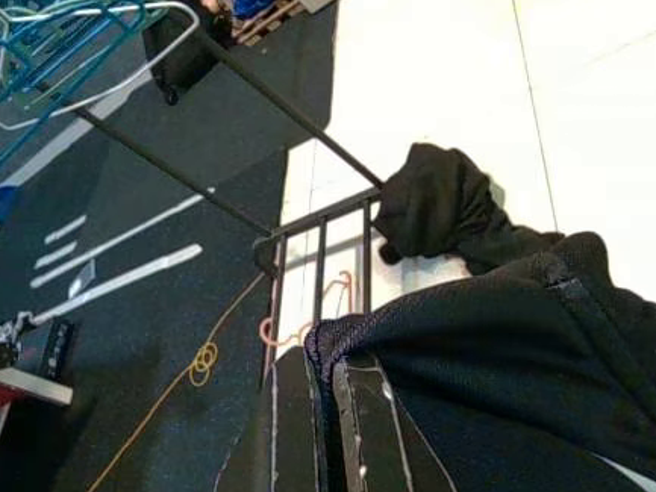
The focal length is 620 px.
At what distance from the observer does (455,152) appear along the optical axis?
3.588ft

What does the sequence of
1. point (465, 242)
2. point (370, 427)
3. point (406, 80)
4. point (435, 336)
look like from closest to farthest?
point (370, 427)
point (435, 336)
point (465, 242)
point (406, 80)

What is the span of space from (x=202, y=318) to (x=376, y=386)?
1442 mm

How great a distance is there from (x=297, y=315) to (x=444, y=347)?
118.5 cm

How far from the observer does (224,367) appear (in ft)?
4.414

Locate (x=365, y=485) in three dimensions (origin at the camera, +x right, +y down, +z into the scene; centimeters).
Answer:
(0.4, 2.7, 7.1)

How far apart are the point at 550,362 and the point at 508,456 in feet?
0.071

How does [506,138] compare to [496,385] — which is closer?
[496,385]

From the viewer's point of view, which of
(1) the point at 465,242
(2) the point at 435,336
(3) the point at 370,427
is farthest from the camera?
(1) the point at 465,242

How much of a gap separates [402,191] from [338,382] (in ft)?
3.301

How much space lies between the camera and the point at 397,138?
1362 millimetres

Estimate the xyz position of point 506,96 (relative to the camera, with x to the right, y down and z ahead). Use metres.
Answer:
(0.340, -0.288, 1.212)

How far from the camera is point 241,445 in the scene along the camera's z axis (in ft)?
0.271

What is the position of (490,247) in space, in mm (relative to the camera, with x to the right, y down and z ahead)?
(262, 2, 1031)

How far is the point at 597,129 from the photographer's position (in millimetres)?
1050

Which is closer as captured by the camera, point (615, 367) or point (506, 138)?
point (615, 367)

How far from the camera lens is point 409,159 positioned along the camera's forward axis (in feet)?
3.636

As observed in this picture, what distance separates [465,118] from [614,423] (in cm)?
118.3

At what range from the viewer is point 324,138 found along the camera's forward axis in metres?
1.031

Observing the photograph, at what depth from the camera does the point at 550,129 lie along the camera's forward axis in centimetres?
111.0

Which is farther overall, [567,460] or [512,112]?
[512,112]

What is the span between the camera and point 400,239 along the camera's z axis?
1.092m
